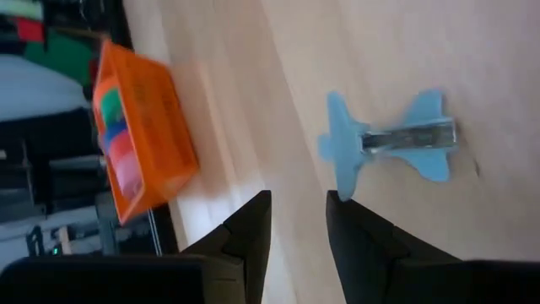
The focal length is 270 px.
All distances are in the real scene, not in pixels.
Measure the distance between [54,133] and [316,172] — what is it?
510.9 cm

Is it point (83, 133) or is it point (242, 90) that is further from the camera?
point (83, 133)

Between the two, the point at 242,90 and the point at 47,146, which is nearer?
the point at 242,90

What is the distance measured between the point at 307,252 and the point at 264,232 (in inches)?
3.88

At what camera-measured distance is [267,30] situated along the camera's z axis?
174 mm

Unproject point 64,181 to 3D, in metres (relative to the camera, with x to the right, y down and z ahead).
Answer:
(-2.689, 0.338, 3.495)

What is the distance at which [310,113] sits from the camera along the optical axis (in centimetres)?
15.6

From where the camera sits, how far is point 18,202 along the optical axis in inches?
123.17

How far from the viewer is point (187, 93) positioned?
0.865ft

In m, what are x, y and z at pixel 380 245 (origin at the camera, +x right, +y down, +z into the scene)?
(0.025, 0.021, 0.063)

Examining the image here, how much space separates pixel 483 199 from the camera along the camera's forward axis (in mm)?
100

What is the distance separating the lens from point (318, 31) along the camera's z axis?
0.146 m

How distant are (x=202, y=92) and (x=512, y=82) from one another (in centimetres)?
21.1

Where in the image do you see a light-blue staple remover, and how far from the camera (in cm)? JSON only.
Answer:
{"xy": [388, 144], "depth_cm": 11.5}

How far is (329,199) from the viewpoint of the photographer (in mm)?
101

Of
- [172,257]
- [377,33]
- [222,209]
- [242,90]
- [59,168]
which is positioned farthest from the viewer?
[59,168]

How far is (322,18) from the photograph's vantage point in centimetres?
14.3

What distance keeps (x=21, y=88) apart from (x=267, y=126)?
5.433 meters
